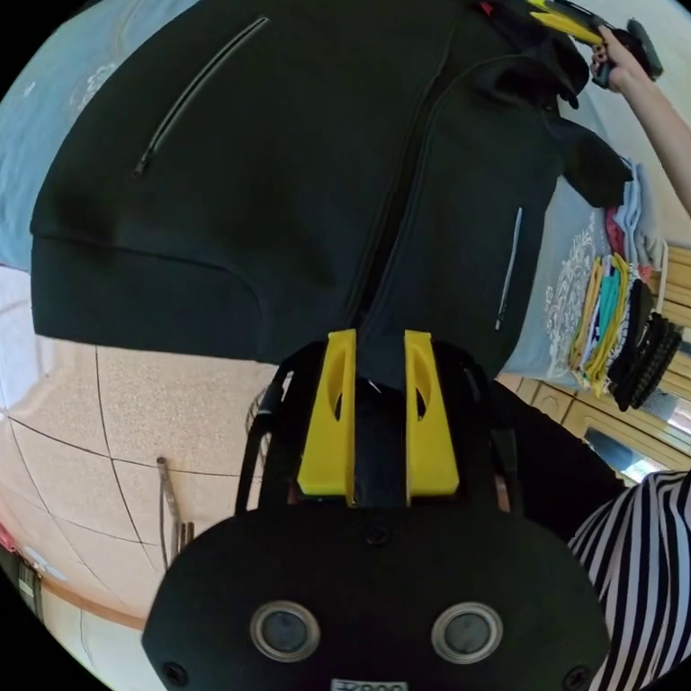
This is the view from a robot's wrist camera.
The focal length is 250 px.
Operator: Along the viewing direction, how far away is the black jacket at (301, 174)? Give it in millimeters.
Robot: ~174 millimeters
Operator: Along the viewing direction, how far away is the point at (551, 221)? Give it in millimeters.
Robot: ~367 millimeters
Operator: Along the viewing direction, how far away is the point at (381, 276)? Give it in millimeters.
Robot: ~237 millimeters
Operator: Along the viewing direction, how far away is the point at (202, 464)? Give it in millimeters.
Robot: ~824 millimeters
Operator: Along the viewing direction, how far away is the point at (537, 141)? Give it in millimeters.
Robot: ~243 millimeters
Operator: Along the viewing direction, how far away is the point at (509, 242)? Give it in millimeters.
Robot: ~292 millimeters
